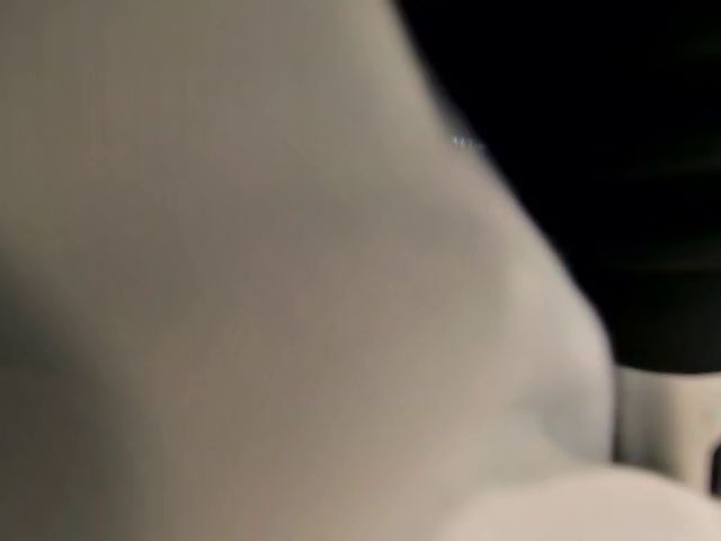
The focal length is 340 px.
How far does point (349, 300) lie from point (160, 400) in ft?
0.106

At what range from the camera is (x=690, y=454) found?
0.358ft

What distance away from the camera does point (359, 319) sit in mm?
66

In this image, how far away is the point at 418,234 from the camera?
9.2cm

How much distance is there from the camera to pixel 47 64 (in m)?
0.050

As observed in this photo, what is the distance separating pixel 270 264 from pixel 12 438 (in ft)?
0.142

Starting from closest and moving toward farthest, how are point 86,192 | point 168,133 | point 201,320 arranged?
point 168,133, point 86,192, point 201,320

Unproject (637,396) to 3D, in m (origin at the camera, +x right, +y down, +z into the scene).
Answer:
(0.089, 0.039, 0.114)

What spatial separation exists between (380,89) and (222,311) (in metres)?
0.081

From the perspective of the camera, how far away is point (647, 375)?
114 millimetres

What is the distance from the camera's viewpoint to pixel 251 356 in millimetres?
110

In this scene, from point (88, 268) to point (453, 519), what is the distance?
0.346 feet

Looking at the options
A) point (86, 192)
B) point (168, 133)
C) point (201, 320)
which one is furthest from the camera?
point (201, 320)

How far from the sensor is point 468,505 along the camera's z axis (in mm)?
86

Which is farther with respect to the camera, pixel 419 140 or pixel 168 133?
pixel 419 140

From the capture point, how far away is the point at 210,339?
10.9 cm

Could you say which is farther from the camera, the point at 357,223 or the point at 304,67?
the point at 304,67

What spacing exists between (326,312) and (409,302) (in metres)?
0.016

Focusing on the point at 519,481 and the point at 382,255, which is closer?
the point at 382,255

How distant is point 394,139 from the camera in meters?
0.102

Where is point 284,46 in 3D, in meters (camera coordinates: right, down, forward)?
(-0.022, -0.059, 0.087)

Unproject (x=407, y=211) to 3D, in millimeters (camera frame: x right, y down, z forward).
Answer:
(10, -19, 92)
